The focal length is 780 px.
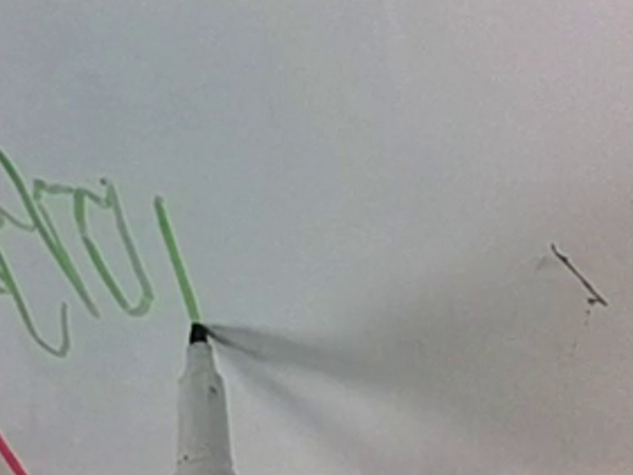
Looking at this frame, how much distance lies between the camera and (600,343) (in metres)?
0.11

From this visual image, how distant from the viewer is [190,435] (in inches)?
4.58

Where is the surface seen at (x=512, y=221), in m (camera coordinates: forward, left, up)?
(0.103, -0.026, 0.002)

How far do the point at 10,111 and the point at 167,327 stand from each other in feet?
0.17

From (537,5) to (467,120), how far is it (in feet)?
0.06

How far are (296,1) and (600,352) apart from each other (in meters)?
0.07

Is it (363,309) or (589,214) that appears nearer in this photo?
(589,214)

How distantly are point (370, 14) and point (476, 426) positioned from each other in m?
0.07

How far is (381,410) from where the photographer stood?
13.6 cm

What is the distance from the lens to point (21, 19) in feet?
0.40

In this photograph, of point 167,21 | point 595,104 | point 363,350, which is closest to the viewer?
point 595,104

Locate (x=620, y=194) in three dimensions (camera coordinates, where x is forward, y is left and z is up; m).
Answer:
(0.094, -0.039, 0.005)

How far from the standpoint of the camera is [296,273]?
0.415 feet

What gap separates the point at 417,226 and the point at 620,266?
0.096 feet

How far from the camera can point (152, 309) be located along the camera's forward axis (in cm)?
14.9

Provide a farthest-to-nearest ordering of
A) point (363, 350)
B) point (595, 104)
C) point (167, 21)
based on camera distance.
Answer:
point (363, 350), point (167, 21), point (595, 104)

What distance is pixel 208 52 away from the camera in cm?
10.9

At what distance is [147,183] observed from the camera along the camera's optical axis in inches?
5.11

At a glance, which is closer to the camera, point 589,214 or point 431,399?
point 589,214

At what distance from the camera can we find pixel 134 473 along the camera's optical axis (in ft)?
0.64

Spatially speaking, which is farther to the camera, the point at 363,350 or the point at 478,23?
the point at 363,350

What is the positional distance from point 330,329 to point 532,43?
0.06 m

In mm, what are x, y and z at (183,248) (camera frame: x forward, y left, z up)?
(135, 23, -2)
